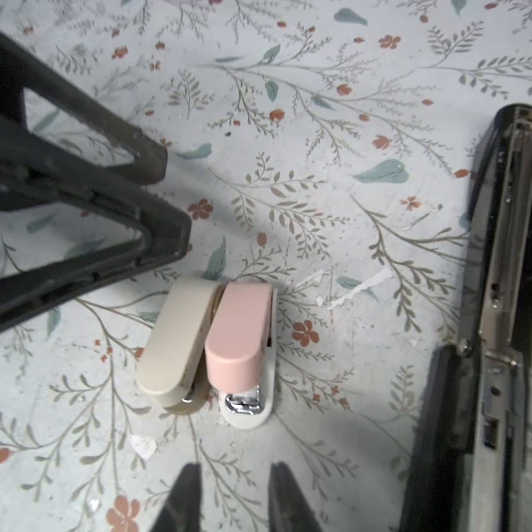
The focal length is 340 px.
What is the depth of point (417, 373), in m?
0.166
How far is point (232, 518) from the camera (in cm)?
15.3
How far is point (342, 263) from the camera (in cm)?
19.5
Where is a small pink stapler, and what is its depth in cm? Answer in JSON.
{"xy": [239, 345], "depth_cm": 13.9}
